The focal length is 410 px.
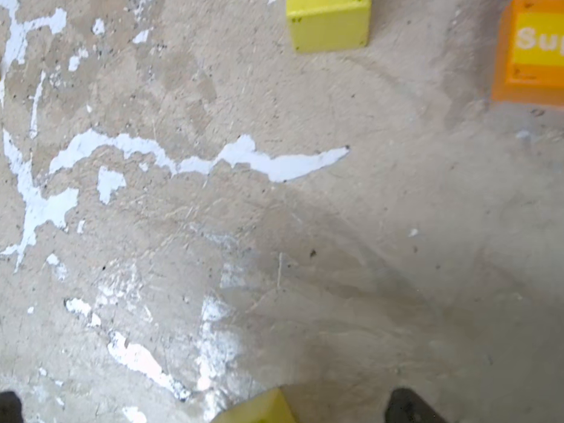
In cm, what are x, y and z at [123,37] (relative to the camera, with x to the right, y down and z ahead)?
(-7.9, -8.1, 18.9)

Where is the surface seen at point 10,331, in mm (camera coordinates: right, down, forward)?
(-132, 55, 181)

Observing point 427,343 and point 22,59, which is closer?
point 427,343

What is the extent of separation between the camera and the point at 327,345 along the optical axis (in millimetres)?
164

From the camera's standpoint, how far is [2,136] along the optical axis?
193 mm

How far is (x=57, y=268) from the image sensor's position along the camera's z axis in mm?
181

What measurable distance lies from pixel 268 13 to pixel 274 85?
1.27 inches

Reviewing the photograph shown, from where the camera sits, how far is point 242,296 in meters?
0.169

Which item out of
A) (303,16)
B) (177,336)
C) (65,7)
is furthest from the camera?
(65,7)

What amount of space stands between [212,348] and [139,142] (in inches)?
3.61

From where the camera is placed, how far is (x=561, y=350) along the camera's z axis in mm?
155

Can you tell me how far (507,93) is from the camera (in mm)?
143

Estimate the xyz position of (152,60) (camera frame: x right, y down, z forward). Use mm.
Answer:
(-63, -68, 185)

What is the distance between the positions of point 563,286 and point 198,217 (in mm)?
129

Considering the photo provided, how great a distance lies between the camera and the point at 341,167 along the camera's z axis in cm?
16.9

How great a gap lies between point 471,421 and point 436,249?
0.053m

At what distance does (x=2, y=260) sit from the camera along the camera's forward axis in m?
0.185

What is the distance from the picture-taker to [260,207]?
17.2 centimetres

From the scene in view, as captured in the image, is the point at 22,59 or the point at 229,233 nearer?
the point at 229,233

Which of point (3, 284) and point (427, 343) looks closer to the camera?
point (427, 343)

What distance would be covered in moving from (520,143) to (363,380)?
0.096 metres

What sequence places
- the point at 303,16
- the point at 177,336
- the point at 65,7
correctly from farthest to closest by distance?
the point at 65,7 > the point at 177,336 > the point at 303,16

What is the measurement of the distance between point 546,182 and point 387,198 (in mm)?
50
